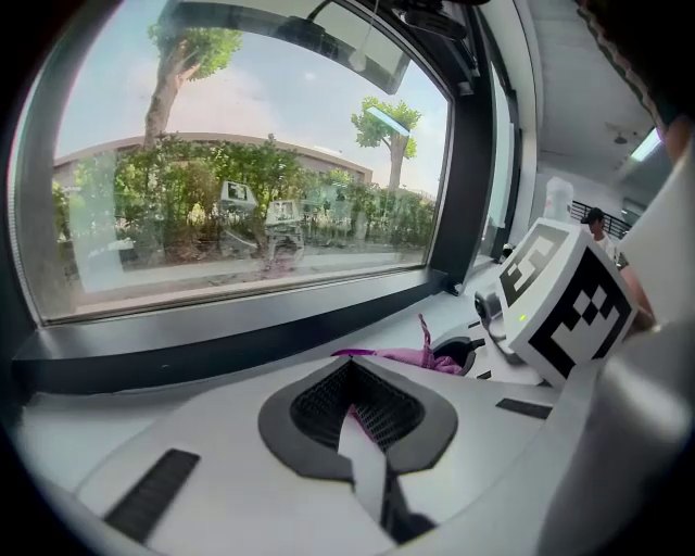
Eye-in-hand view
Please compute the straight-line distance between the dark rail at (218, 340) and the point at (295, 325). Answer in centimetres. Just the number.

8.2

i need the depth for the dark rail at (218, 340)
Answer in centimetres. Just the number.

12.7

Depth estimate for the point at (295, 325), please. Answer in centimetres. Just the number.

17.7

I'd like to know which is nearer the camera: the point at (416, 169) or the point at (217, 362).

point at (217, 362)

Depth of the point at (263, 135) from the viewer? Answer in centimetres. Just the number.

15.5

